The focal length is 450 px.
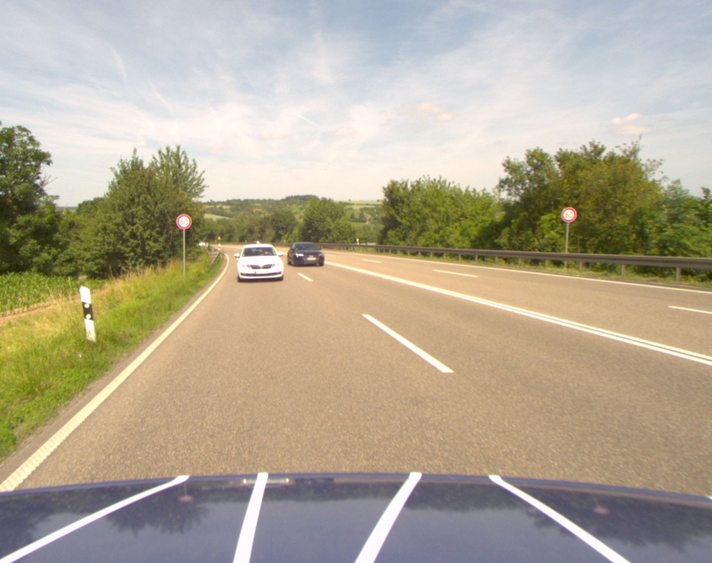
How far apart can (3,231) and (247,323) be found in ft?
83.6

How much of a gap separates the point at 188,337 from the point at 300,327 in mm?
2162

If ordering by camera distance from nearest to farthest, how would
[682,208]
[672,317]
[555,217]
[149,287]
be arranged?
[672,317] < [149,287] < [682,208] < [555,217]

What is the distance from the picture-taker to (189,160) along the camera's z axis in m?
33.2

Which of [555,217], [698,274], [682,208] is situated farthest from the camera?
[555,217]

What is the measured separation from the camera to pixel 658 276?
19.7 meters

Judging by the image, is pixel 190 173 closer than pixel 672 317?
No

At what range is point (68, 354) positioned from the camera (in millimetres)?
5606

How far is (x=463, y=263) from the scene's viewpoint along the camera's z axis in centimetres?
2807

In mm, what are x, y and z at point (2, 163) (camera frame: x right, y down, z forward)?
(-25719, -8448, 27840)

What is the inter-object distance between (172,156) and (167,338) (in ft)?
99.5

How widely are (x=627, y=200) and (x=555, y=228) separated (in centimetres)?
325

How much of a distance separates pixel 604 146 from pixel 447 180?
65.1 ft

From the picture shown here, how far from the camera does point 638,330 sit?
9.08 m

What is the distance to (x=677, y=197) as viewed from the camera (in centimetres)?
1947

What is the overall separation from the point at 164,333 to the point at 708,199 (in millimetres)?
20192

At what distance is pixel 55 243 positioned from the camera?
29.1 meters

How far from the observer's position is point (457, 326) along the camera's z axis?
9.10 m

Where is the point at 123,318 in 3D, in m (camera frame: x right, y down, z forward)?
(-5.31, 0.87, 9.49)

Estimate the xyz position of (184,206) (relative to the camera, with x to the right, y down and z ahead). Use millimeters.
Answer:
(-12013, -5152, 29299)

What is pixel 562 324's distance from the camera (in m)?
9.40

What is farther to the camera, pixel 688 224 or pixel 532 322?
pixel 688 224

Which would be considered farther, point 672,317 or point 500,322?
point 672,317
